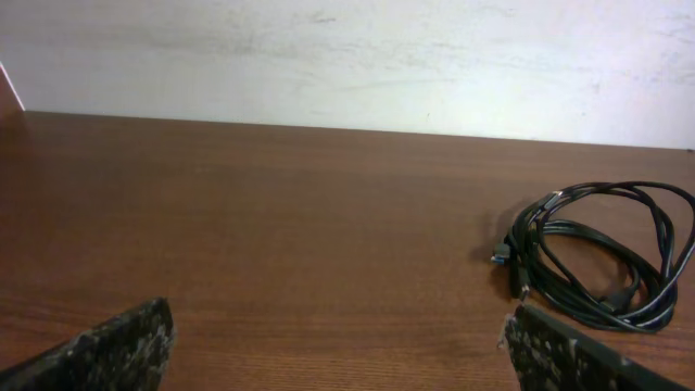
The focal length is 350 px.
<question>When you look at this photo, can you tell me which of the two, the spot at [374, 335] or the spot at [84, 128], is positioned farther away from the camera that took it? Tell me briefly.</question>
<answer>The spot at [84, 128], I'd say.</answer>
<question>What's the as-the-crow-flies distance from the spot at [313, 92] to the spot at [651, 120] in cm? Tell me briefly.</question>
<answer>The distance is about 57.8 cm.</answer>
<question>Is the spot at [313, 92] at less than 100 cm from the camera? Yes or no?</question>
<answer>yes</answer>
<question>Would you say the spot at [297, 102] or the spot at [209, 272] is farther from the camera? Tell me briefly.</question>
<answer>The spot at [297, 102] is the farther one.</answer>
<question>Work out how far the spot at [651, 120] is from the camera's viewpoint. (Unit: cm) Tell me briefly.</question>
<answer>Somewhere near 59.7 cm.</answer>
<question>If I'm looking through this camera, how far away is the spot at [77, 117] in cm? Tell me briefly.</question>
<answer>Its depth is about 59.8 cm.</answer>
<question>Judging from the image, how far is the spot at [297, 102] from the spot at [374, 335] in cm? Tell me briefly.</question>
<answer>roughly 43.4 cm</answer>
